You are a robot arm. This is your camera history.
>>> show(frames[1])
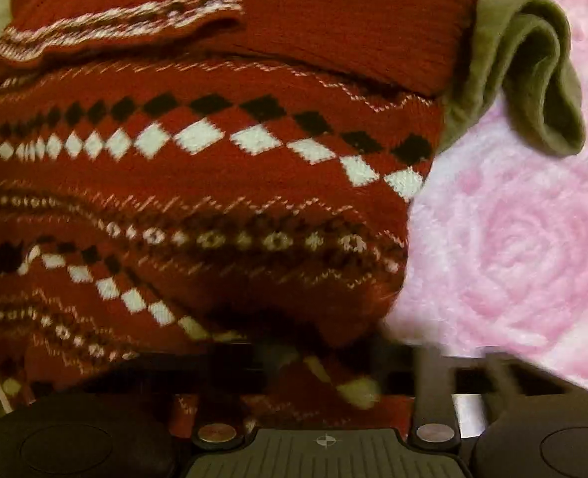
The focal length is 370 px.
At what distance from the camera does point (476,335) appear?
Approx. 5.9 inches
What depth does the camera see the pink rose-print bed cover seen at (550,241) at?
Approx. 5.8 inches
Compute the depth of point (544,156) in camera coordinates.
Approx. 6.1 inches
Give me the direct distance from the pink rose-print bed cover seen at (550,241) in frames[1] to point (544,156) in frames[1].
Approx. 1.8 inches
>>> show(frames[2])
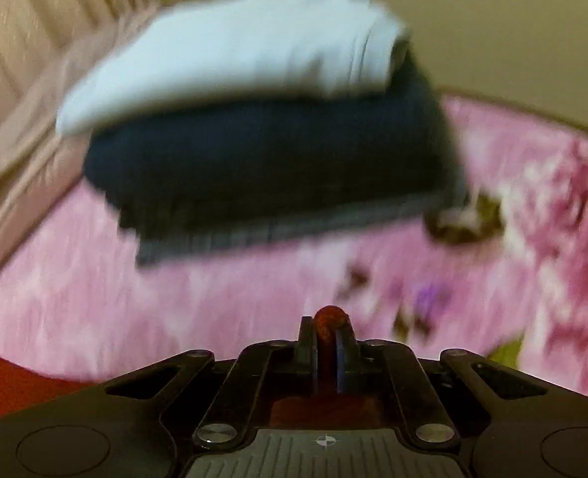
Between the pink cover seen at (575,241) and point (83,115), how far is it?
Approx. 14.6 inches
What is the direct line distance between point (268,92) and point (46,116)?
Approx. 21.3 inches
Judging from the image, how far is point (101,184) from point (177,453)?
Approx. 10.9 inches
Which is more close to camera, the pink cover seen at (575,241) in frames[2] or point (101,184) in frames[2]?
The pink cover seen at (575,241) in frames[2]
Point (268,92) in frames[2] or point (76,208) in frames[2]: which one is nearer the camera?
Point (268,92) in frames[2]
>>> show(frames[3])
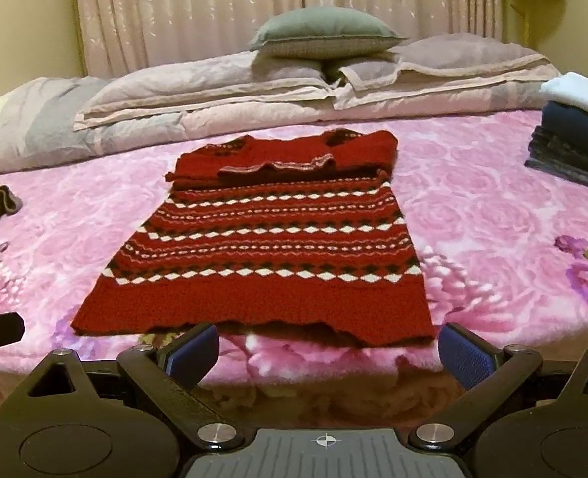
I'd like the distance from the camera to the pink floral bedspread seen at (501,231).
Approx. 17.6 inches
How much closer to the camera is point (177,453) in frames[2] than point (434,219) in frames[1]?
4.5 inches
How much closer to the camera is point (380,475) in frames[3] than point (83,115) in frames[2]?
7.7 inches
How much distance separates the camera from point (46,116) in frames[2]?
Approx. 20.7 inches
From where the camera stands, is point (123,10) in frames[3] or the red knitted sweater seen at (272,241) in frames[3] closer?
The red knitted sweater seen at (272,241) in frames[3]
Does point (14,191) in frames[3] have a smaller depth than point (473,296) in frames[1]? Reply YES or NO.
NO
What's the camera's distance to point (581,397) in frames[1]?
Approx. 2.1 inches
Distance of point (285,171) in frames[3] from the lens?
Approx. 24.4 inches
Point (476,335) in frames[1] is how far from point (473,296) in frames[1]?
Approx. 0.7 inches
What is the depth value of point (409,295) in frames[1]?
Approx. 6.4 inches
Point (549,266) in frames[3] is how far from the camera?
Approx. 14.7 inches
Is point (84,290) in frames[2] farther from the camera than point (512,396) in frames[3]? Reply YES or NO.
YES
